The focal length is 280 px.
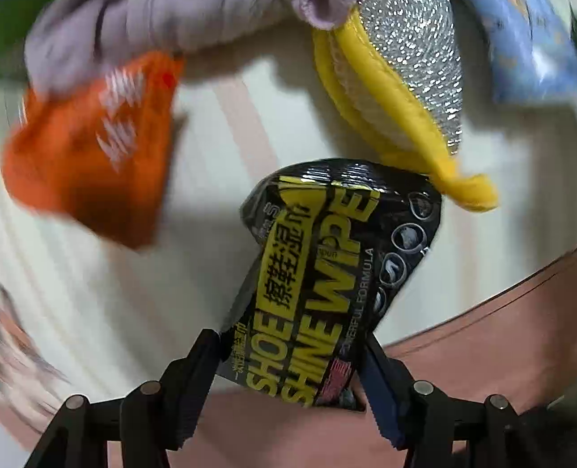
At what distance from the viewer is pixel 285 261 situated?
0.296 ft

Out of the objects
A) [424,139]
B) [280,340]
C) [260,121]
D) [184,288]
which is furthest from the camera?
[184,288]

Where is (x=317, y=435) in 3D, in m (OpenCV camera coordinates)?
(0.022, 0.147, 0.161)

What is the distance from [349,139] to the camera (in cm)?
12.2

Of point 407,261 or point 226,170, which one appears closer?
point 407,261

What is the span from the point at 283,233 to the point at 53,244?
158mm

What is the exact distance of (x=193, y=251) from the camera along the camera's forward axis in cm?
13.6

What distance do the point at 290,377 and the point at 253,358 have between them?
0.054 ft

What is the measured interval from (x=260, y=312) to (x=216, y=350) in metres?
0.025

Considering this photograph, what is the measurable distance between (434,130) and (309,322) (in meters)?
0.077

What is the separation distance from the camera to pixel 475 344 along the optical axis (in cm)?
15.6

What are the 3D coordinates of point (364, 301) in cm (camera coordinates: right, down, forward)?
(2.6, 2.2, 8.8)

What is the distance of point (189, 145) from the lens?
0.122 metres

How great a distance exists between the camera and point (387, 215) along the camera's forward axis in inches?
3.20

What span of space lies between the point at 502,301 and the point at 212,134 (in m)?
0.218

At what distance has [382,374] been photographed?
74 mm

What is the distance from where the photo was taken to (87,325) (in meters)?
0.147

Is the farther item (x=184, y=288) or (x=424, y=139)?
(x=184, y=288)

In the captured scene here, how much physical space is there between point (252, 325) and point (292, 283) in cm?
2.3

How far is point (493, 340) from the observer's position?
0.156m

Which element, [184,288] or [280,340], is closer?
[280,340]

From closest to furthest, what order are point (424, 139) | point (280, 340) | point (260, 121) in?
point (424, 139) < point (280, 340) < point (260, 121)

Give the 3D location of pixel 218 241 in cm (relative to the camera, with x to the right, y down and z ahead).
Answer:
(-3.5, 0.3, 13.5)
